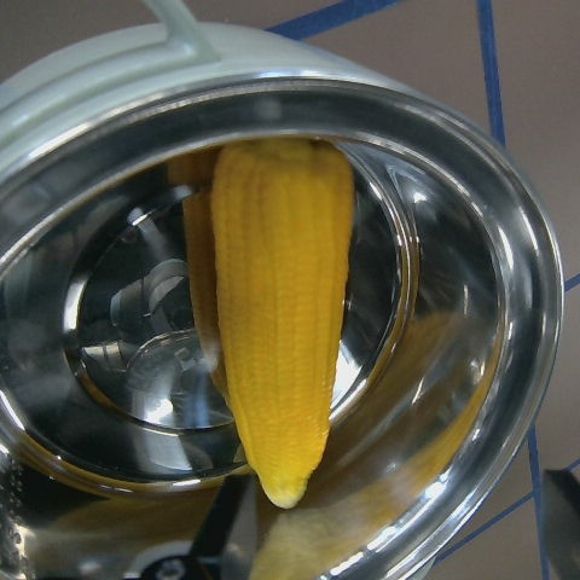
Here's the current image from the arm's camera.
[INFO] the corn @ 282,192 distance from fingertips: 10.6 centimeters
